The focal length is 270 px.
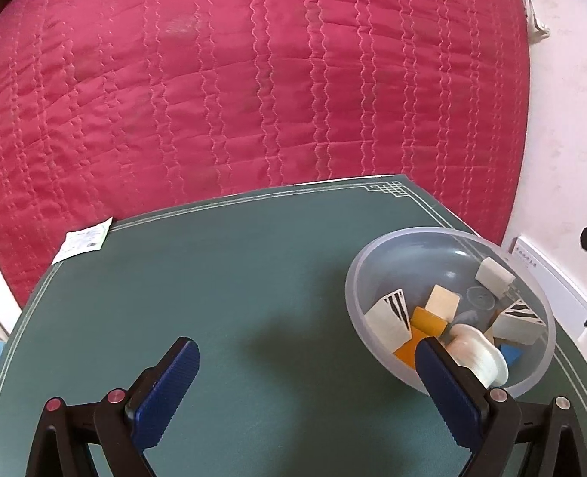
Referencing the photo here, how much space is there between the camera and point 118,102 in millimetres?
377

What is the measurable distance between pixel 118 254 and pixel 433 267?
0.472 meters

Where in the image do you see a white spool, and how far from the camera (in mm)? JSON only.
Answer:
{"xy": [481, 355], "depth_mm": 132}

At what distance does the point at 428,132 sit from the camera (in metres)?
0.516

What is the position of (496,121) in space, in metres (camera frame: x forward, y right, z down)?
(0.509, 0.535, -0.333)

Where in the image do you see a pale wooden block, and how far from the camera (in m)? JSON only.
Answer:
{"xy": [443, 300], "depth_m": 0.216}

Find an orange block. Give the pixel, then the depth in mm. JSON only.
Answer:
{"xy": [430, 321], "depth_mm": 183}

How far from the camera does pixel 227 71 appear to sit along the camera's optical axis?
401mm

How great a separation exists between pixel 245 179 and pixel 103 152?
31.1 centimetres

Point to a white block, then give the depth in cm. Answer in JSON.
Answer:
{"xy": [494, 276], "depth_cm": 22.9}

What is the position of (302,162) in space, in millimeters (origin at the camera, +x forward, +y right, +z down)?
(516, 17, -152)

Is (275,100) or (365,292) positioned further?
(275,100)

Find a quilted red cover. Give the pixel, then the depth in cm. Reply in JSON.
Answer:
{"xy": [243, 80], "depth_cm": 41.5}

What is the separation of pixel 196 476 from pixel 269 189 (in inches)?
18.65

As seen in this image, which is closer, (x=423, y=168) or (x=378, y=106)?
(x=378, y=106)

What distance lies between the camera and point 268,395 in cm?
18.2

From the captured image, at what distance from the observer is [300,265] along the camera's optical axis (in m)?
0.317

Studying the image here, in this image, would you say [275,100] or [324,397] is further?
[275,100]

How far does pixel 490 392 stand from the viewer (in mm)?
55

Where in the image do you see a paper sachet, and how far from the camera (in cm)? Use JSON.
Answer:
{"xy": [83, 239], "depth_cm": 42.2}

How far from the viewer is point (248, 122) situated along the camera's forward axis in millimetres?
461

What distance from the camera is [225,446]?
0.145 m

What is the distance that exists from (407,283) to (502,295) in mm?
120
